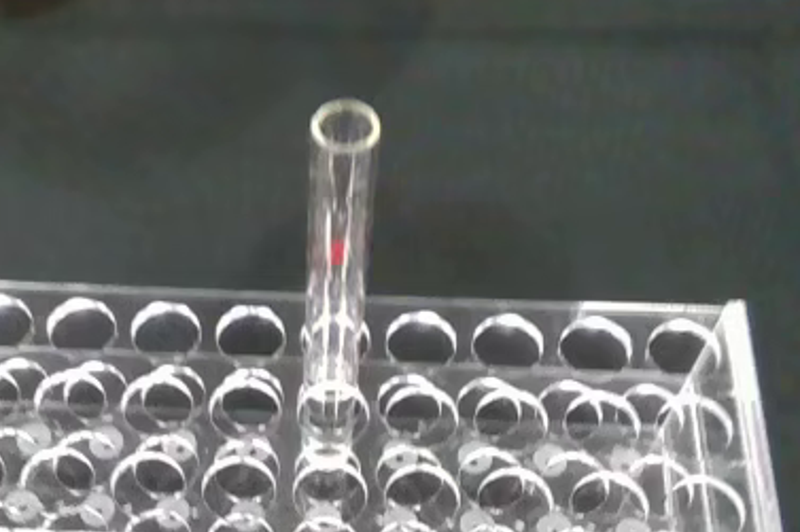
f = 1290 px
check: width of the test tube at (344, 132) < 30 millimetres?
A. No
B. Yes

B. Yes

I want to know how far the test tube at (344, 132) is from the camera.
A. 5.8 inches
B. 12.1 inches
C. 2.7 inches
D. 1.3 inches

B. 12.1 inches

